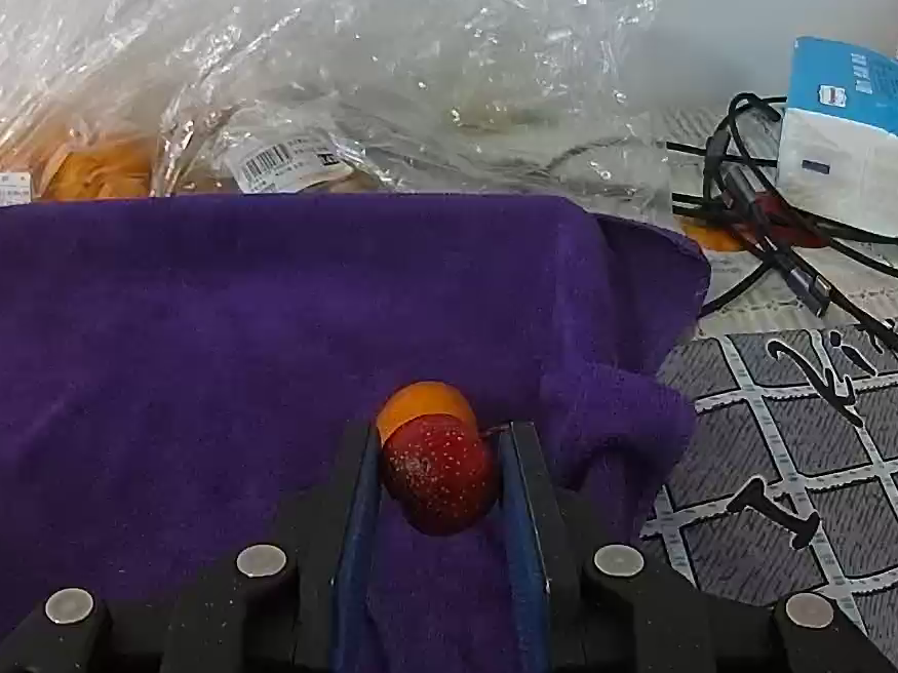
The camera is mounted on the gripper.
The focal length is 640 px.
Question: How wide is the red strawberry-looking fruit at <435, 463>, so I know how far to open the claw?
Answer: 1.9 centimeters.

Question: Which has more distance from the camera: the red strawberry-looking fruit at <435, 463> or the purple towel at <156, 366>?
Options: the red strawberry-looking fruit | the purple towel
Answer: the purple towel

